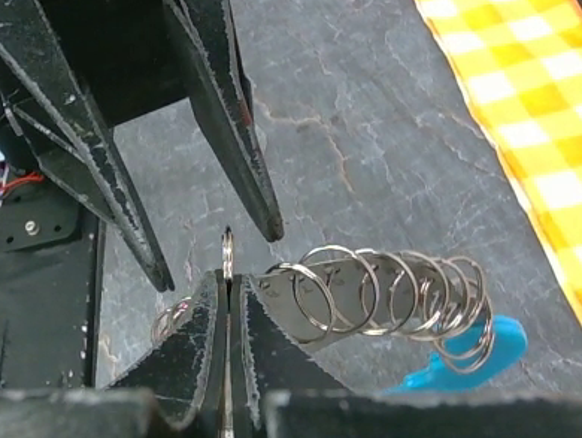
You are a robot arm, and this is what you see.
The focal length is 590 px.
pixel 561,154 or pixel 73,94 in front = pixel 73,94
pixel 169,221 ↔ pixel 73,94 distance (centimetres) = 27.9
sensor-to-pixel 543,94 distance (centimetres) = 41.1
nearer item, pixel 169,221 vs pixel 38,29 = pixel 38,29
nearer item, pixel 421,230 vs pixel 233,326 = pixel 233,326
